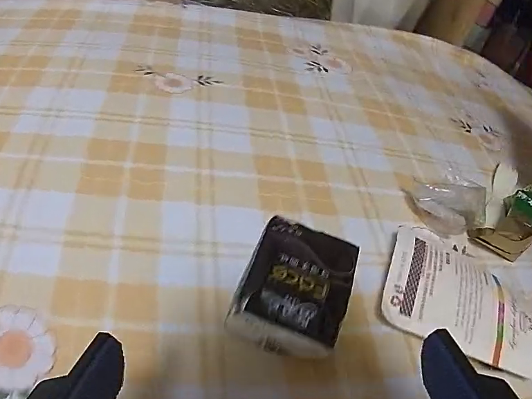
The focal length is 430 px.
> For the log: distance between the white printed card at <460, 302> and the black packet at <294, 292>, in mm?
I'd say 98 millimetres.
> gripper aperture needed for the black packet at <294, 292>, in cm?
That'd be about 5.0 centimetres.
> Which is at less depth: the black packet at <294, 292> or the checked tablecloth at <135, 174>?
The black packet is closest.
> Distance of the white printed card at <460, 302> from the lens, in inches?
8.4 inches or so.
